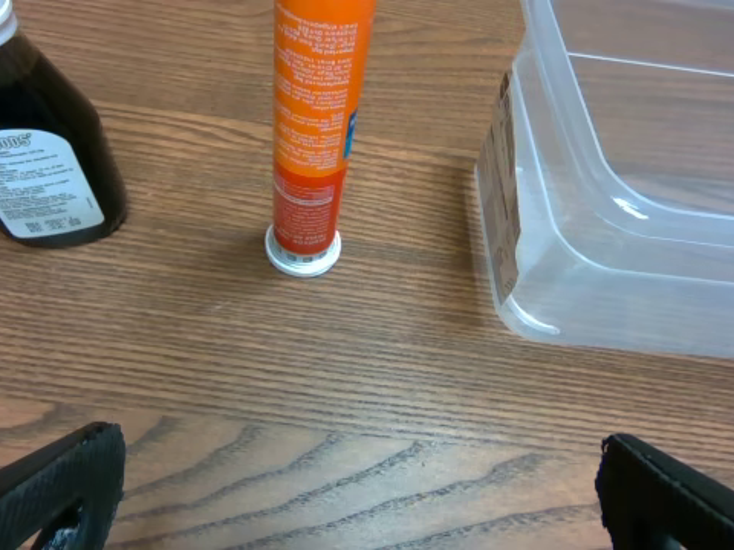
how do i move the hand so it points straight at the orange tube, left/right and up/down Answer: 0.014 meters to the left / 0.046 meters up.
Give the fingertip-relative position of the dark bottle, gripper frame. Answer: 0.111 meters to the left / 0.045 meters up / 0.092 meters forward.
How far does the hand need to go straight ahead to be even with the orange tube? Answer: Approx. 0.085 meters.
